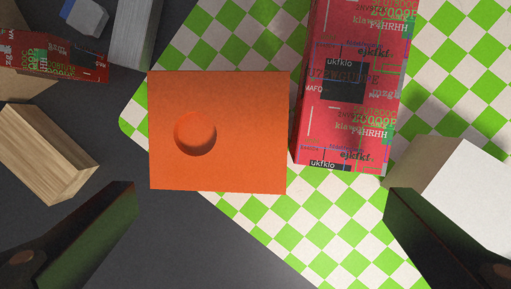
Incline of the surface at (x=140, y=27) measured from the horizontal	0°
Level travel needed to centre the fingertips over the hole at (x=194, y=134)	4cm
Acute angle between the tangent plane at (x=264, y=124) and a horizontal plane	0°
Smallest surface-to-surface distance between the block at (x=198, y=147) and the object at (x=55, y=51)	8cm
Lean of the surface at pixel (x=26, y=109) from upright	0°
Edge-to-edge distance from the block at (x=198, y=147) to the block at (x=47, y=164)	9cm
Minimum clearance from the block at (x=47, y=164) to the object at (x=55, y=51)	4cm
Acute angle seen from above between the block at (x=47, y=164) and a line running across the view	43°
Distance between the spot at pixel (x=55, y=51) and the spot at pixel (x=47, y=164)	9cm
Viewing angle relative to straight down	8°
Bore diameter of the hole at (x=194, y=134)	2cm
